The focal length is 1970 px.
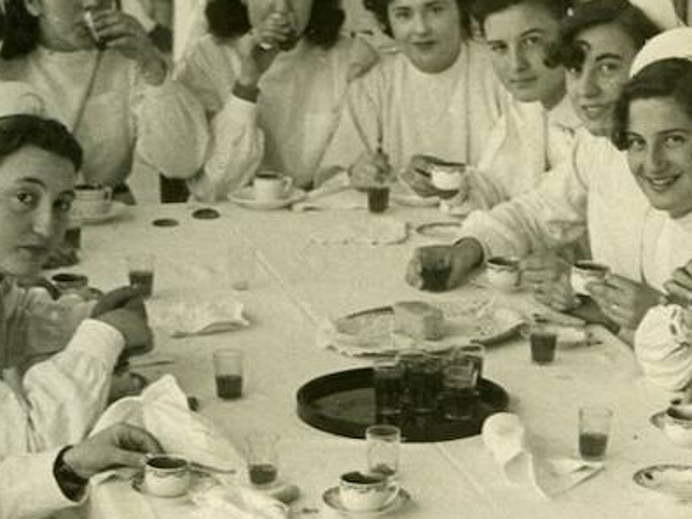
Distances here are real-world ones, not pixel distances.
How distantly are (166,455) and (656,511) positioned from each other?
837mm

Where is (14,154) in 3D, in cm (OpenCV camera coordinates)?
(-63, -20, 374)

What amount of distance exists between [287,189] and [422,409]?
2.13 meters

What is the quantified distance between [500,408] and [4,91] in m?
1.14

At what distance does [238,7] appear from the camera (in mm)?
6099

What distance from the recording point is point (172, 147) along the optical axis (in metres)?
5.88

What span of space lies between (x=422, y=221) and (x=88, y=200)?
93 cm

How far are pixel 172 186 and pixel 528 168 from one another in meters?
1.19

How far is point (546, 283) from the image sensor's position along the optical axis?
455 cm

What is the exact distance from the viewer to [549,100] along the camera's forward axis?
18.0 ft

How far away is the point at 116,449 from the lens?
3331mm

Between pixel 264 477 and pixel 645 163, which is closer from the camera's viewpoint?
pixel 264 477

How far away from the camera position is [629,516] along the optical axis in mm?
3160

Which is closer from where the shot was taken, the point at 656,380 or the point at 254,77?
the point at 656,380

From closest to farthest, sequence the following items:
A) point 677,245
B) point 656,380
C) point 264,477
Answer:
point 264,477 → point 656,380 → point 677,245

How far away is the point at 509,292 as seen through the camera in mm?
4613

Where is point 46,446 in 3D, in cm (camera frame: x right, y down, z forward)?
(-54, 34, 356)

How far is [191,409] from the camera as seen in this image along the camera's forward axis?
364cm

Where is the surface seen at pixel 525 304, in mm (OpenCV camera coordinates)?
(406, 103, 4457)

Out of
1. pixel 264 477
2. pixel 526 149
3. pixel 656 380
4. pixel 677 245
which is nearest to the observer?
pixel 264 477

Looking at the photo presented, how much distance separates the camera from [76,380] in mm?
3656

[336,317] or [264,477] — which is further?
[336,317]

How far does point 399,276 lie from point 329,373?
36.1 inches
